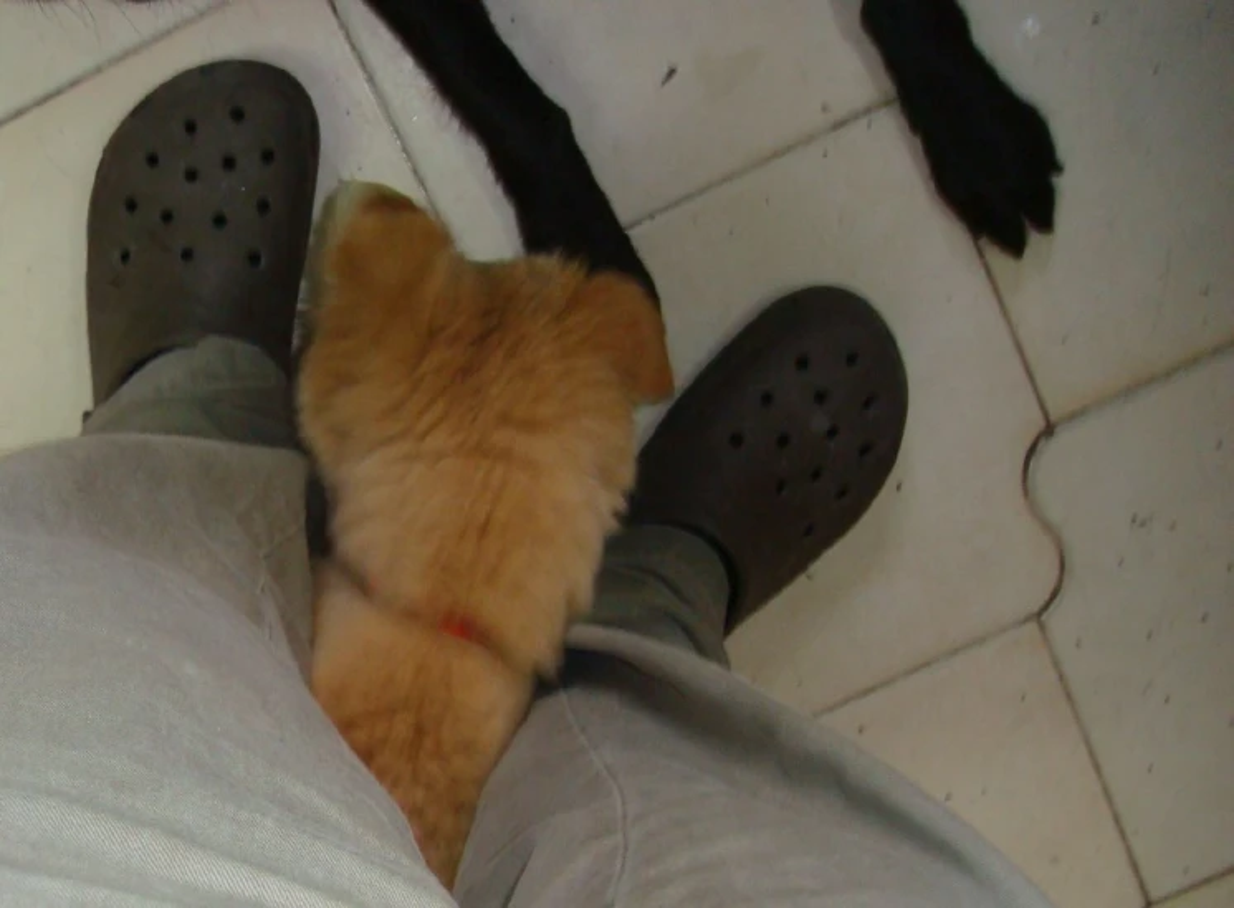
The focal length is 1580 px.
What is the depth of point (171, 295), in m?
0.774
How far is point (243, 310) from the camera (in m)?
0.776
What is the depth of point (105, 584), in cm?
58.0
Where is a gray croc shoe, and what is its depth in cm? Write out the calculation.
Location: (779, 440)
Endpoints: (727, 629), (869, 305)
Span in pixels = sqrt((869 - 727)^2 + (629 - 305)^2) = 354 px
True span: about 18.0 cm
Distance from the camera = focal length * true span / span in pixels = 1580 * 18.0 / 354 = 80.3 cm
